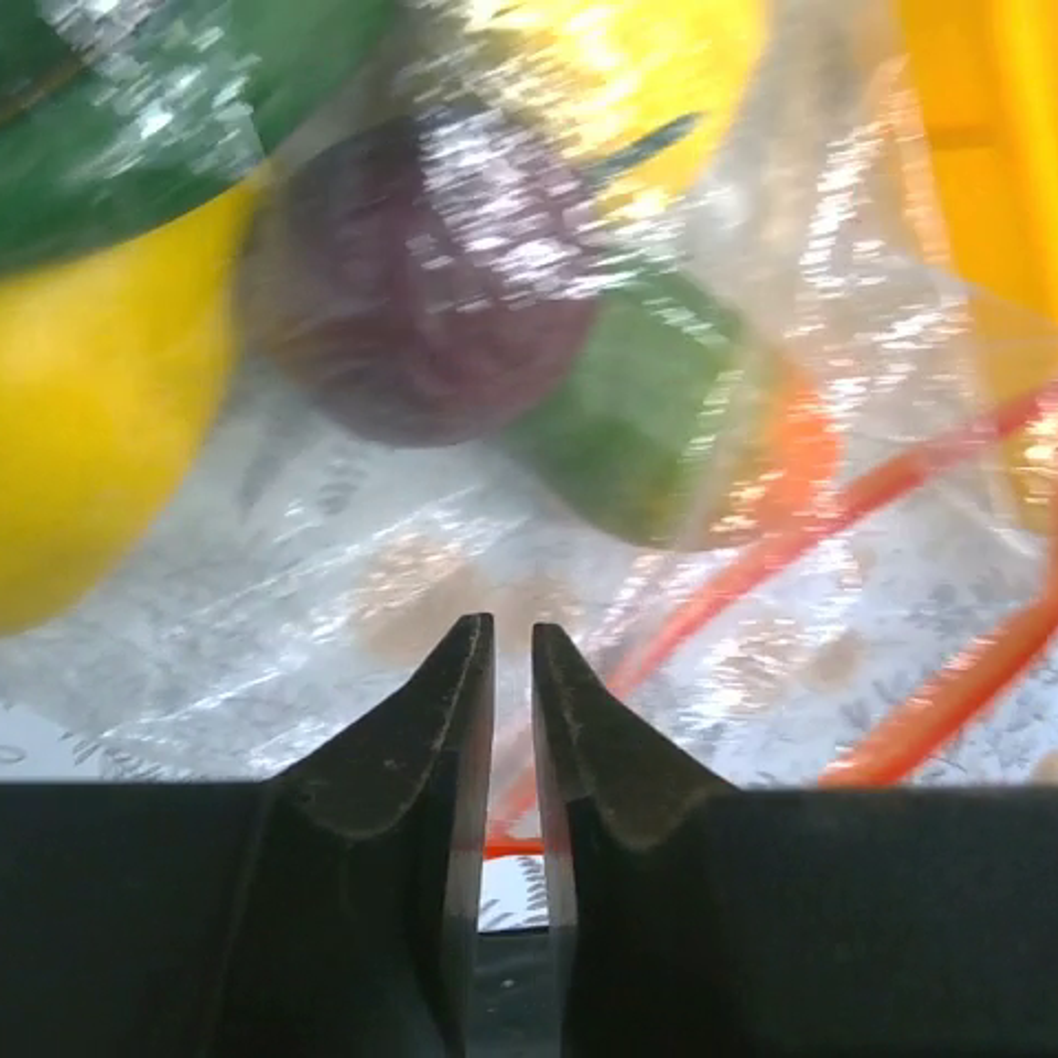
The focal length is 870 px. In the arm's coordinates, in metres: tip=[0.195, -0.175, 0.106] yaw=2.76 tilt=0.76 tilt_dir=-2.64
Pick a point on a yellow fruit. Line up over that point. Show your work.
Yellow fruit: pixel (18, 419)
Spot straight below the gripper: (331, 511)
Error right in the picture: about -0.068 m
Error up in the picture: about 0.041 m
Picture right, in the arm's axes = (cos(yaw), sin(yaw)) = (cos(2.76), sin(2.76)) = (-0.928, 0.372)
Picture up, in the arm's axes = (-sin(yaw), cos(yaw)) = (-0.372, -0.928)
Move = error right * picture right + error up * picture up = -0.068 * (-0.928, 0.372) + 0.041 * (-0.372, -0.928) = (0.048, -0.063) m
Target = tip + move = (0.195, -0.175) + (0.048, -0.063) = (0.243, -0.238) m
Length of the move = sqrt(0.048^2 + (-0.063)^2) = 0.079 m
Lined up already (within 0.02 m)? 0.079 >= 0.02, so no
